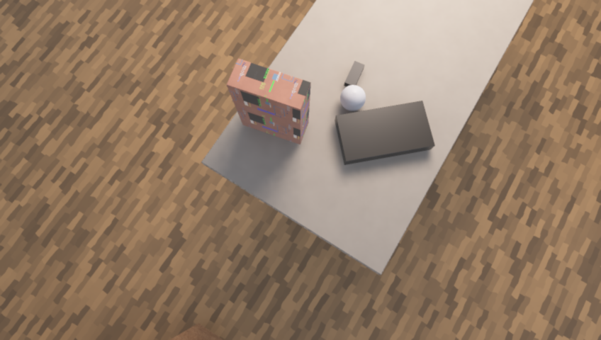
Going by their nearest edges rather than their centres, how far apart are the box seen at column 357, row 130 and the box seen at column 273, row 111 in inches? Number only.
2.9
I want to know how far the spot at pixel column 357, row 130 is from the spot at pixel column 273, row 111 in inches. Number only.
10.4
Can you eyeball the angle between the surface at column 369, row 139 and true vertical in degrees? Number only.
90
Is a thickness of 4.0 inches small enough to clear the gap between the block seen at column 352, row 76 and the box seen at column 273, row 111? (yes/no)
Yes
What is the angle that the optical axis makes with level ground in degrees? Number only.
76
